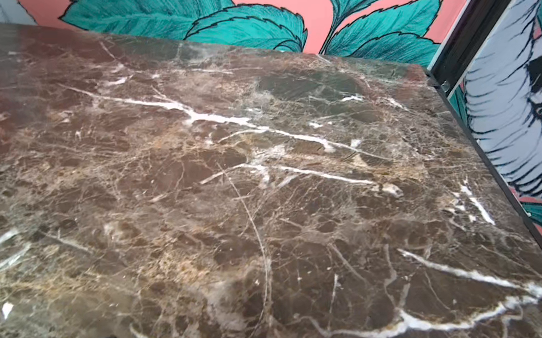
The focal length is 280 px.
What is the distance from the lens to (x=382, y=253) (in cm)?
20.0

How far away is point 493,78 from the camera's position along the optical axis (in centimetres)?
38.5

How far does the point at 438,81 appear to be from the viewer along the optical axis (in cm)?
43.9

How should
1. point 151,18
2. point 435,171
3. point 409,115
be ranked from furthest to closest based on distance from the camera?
point 151,18 > point 409,115 > point 435,171

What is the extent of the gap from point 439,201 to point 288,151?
0.132 m

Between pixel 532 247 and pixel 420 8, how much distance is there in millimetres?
310

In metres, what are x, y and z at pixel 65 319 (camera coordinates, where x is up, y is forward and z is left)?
(-0.079, 0.142, 0.115)

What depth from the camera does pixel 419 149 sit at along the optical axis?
28.4 centimetres

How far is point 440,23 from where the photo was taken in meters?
0.415

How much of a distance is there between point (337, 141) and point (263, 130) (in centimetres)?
7.1

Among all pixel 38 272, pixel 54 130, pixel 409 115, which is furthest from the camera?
pixel 409 115

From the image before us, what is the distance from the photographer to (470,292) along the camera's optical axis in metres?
0.190

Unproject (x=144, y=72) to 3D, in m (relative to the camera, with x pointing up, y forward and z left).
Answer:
(0.099, 0.311, 0.141)

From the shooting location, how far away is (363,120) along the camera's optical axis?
304 mm

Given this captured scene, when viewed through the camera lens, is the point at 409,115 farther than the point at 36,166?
Yes

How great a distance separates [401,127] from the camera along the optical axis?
30.5 cm

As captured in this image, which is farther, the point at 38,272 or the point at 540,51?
the point at 540,51

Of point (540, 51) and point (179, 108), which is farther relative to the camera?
point (540, 51)

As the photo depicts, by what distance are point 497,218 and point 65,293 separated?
31.8cm

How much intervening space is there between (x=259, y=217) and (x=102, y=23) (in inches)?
14.48

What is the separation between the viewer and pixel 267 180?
0.231m

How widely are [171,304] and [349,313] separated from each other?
10.8 cm

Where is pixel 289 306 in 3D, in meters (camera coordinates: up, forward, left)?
(-0.079, 0.166, -0.011)
